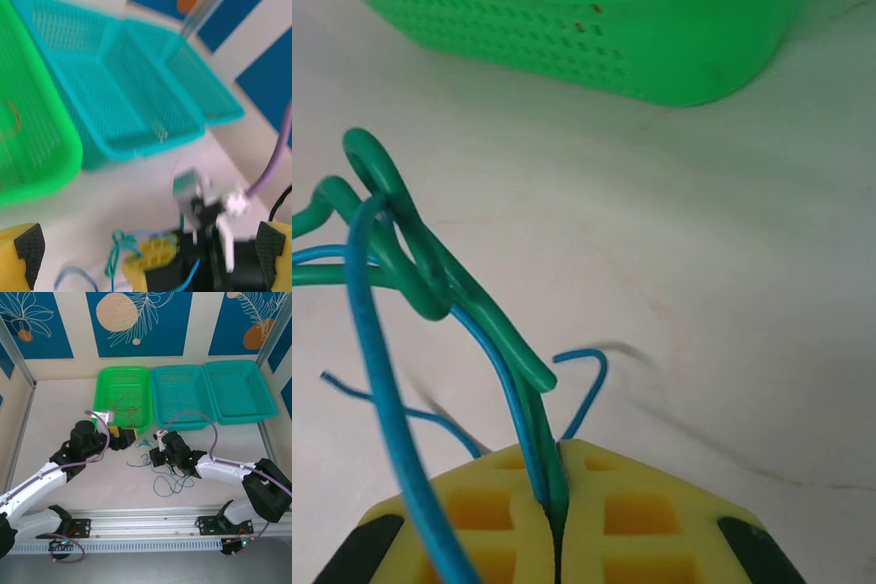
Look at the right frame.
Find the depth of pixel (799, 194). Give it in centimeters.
17.5 cm.
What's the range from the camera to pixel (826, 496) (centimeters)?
14.5 cm.
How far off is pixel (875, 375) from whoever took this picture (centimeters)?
15.1 cm.
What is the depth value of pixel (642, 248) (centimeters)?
18.6 cm.
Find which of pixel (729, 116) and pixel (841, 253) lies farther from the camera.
Pixel (729, 116).
